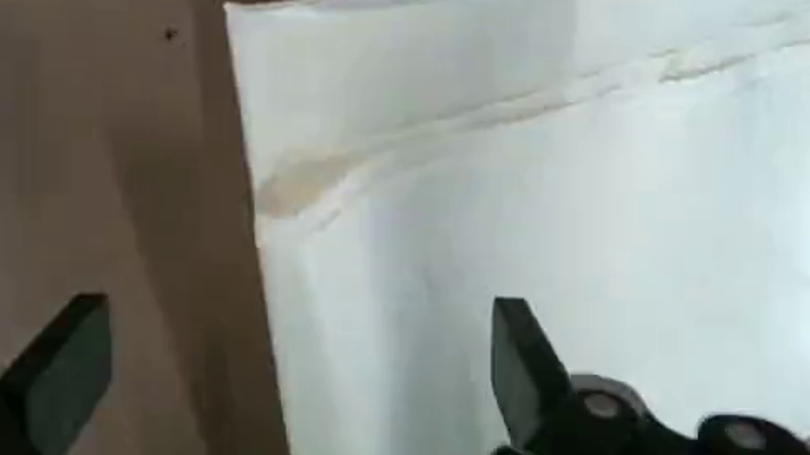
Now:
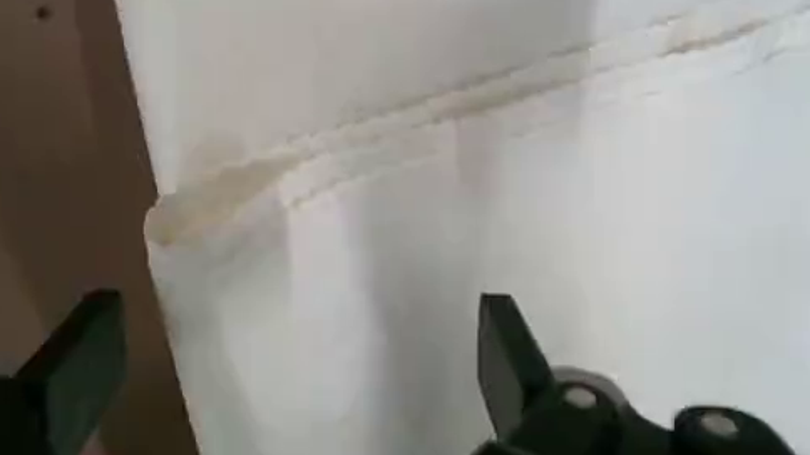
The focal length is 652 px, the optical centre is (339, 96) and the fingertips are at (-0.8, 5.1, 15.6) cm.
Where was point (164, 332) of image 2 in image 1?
[263, 290]
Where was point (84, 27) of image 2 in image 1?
[198, 47]
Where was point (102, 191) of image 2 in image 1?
[208, 178]
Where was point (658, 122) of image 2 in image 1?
[653, 135]
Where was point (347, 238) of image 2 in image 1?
[399, 220]
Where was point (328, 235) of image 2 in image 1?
[386, 217]
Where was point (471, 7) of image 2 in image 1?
[497, 40]
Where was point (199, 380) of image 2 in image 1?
[287, 333]
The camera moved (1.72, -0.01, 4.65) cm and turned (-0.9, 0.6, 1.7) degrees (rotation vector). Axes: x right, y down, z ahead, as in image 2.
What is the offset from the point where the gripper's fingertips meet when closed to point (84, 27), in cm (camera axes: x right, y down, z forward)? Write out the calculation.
In image 1: (198, 47)
Lens distortion: small
Corrected for the turn = (198, 47) rotated by (0.9, -0.6, -1.7) degrees = (189, 41)
Shift in x = 189 - 84 = 105 px
Pixels from centre = 189 - 339 = -150 px
Depth = (focal length · move right - pixels from centre · move ahead) / shift = (652 · 1.72 - (-150) · 4.65) / 105 = (1121.44 - (-697.5)) / 105 = 1818.94 / 105 = 17.3 cm
Right of the camera = (x - centre x) · depth / focal length = (84 - 339) · 17.3 / 652 = -6.8 cm
Down from the camera = (y - centre y) · depth / focal length = (27 - 96) · 17.3 / 652 = -1.8 cm
Offset = (right, down, depth) - fingertips = (-6.8, -1.8, 17.3) - (-0.8, 5.1, 15.6) = (-6.0, -6.9, 1.7) cm
Between the fingers? no
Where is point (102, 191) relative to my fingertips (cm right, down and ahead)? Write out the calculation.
In image 1: (208, 178)
Lens distortion: small
Corrected for the turn = (208, 178) rotated by (0.9, -0.6, -1.7) degrees = (203, 172)
Shift in x = 203 - 102 = 101 px
Pixels from centre = 203 - 339 = -136 px
Depth = (focal length · move right - pixels from centre · move ahead) / shift = (652 · 1.72 - (-136) · 4.65) / 101 = (1121.44 - (-632.4)) / 101 = 1753.84 / 101 = 17.4 cm
Right of the camera = (x - centre x) · depth / focal length = (102 - 339) · 17.4 / 652 = -6.3 cm
Down from the camera = (y - centre y) · depth / focal length = (191 - 96) · 17.4 / 652 = 2.5 cm
Offset = (right, down, depth) - fingertips = (-6.3, 2.5, 17.4) - (-0.8, 5.1, 15.6) = (-5.5, -2.6, 1.8) cm
Between the fingers? no
